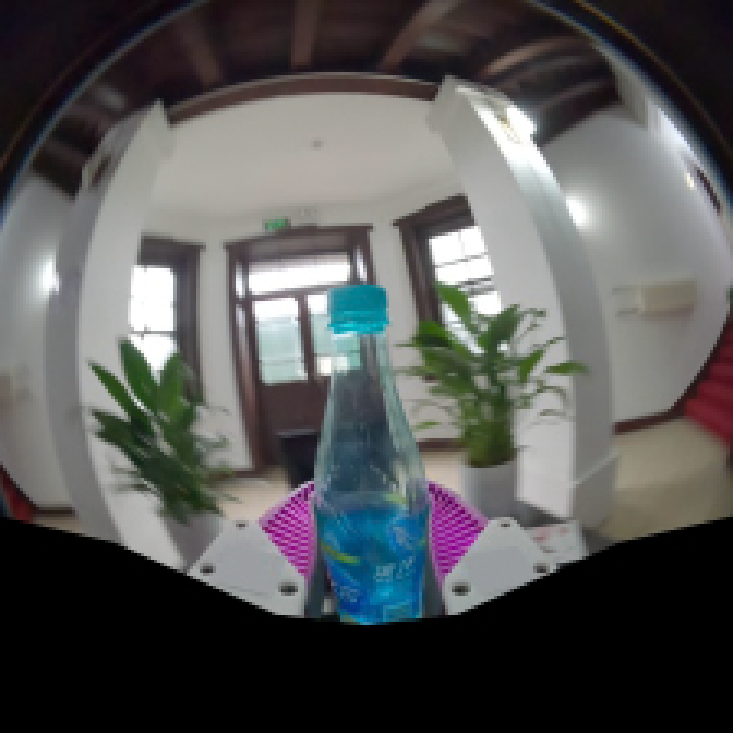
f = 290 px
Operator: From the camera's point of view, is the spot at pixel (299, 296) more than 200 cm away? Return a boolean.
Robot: true
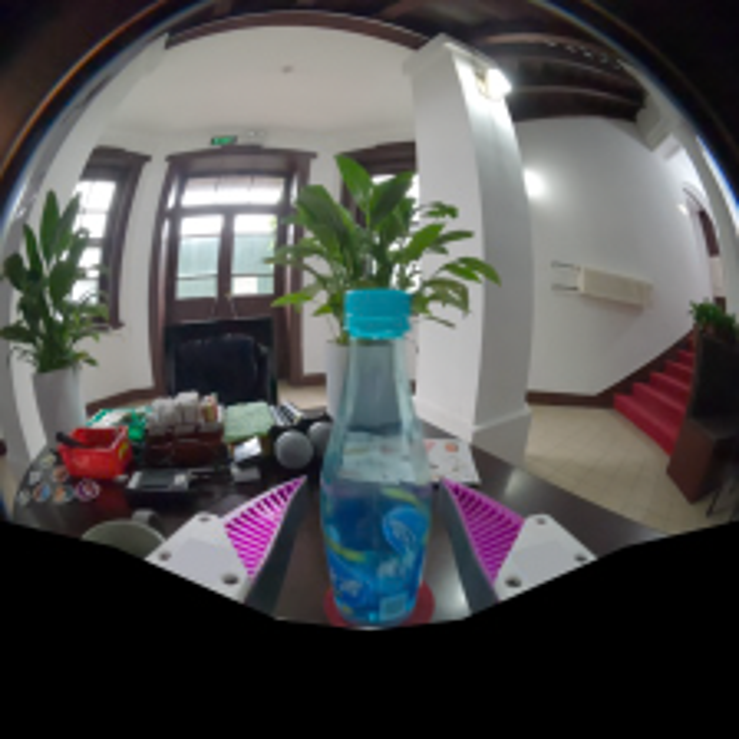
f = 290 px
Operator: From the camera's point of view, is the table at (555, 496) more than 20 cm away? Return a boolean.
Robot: true
